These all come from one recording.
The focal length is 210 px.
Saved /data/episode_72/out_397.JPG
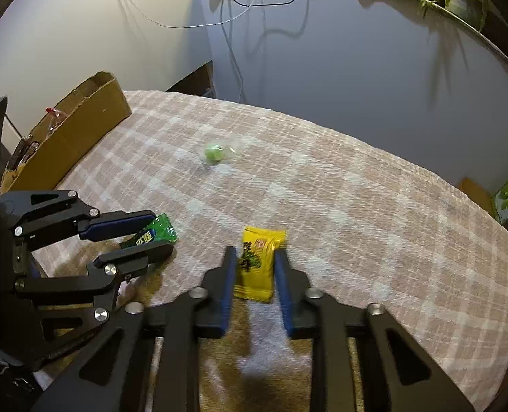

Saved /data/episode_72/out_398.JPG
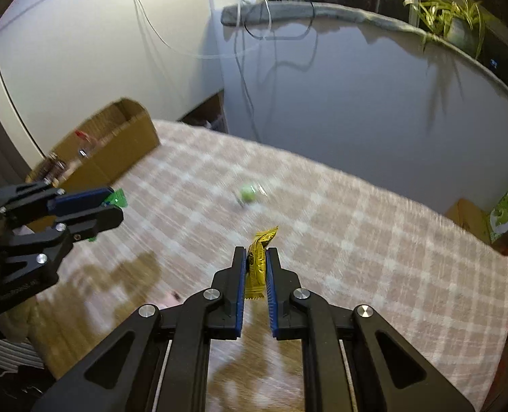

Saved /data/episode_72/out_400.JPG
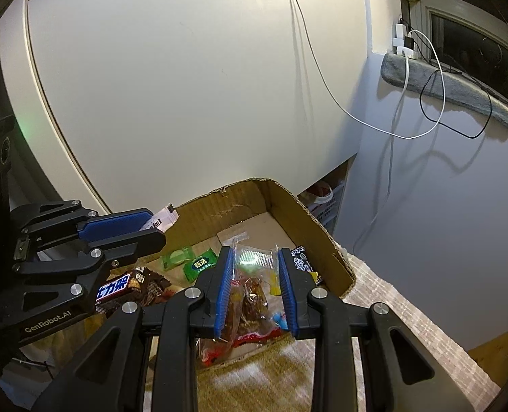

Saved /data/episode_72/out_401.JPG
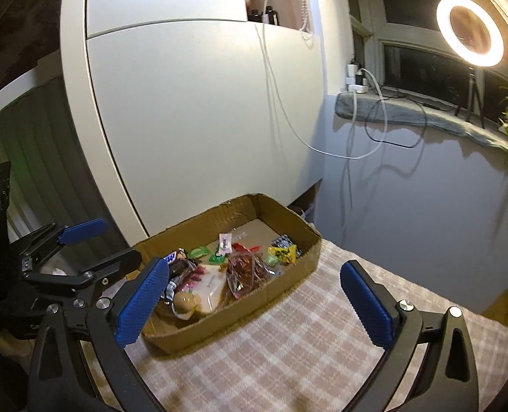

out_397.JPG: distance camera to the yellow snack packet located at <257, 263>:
116 millimetres
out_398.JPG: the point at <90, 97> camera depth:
304 millimetres
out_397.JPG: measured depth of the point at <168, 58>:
454 millimetres
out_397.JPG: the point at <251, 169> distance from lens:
165 millimetres
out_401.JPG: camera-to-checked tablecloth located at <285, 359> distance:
193 millimetres
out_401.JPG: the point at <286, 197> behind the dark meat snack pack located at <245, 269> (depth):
386 millimetres
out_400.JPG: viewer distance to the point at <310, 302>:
75 millimetres
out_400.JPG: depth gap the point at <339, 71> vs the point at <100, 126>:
173 millimetres
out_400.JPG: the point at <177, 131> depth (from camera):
236 millimetres
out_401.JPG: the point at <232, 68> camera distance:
333 millimetres
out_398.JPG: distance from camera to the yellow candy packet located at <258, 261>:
116 millimetres
